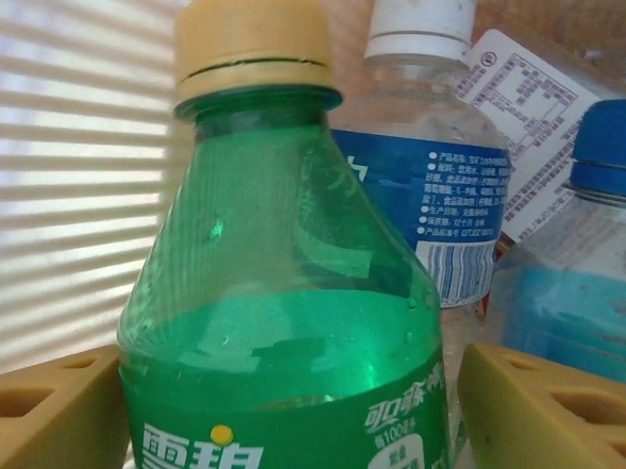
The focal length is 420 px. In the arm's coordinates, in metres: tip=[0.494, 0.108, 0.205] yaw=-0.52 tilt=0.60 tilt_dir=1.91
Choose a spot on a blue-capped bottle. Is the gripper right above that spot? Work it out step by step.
Blue-capped bottle: at (608, 162)
Going straight down, the gripper lands at: (300, 362)
Gap right in the image ≈ 0.061 m
Gap up in the image ≈ 0.044 m
Image right, in the arm's axes = (cos(yaw), sin(yaw)) = (cos(-0.52), sin(-0.52)) = (0.868, -0.497)
Image up, in the arm's axes = (-sin(yaw), cos(yaw)) = (0.497, 0.868)
Move = gap right · image right + gap up · image up = 0.061 · (0.868, -0.497) + 0.044 · (0.497, 0.868) = (0.075, 0.008) m
Target = tip + move = (0.494, 0.108) + (0.075, 0.008) = (0.569, 0.116) m
Length of the move = √(0.075² + 0.008²) = 0.075 m
Lined up (within 0.02 m)? 0.075 ≥ 0.02, so no
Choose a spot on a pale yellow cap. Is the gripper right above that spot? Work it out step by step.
Pale yellow cap: at (254, 44)
Going straight down, the gripper lands at: (300, 362)
Gap right in the image ≈ 0.004 m
Gap up in the image ≈ 0.063 m
Image right, in the arm's axes = (cos(yaw), sin(yaw)) = (cos(-0.52), sin(-0.52)) = (0.868, -0.497)
Image up, in the arm's axes = (-sin(yaw), cos(yaw)) = (0.497, 0.868)
Move = gap right · image right + gap up · image up = 0.004 · (0.868, -0.497) + 0.063 · (0.497, 0.868) = (0.035, 0.053) m
Target = tip + move = (0.494, 0.108) + (0.035, 0.053) = (0.529, 0.161) m
Length of the move = √(0.035² + 0.053²) = 0.064 m
Lined up (within 0.02 m)? 0.064 ≥ 0.02, so no
